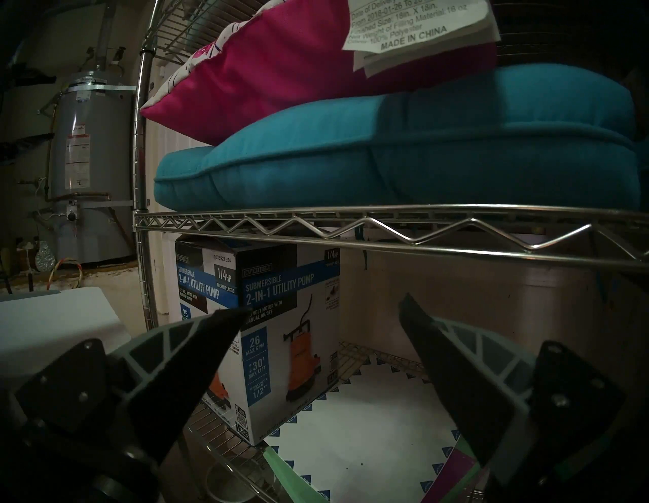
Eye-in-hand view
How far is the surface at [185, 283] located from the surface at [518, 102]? approx 481 mm
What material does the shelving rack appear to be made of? Metal
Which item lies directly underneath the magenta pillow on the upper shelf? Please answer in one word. Cushion
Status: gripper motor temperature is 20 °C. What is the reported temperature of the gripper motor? The gripper motor temperature is reported as 20 °C.
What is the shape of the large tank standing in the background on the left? An upright cylinder
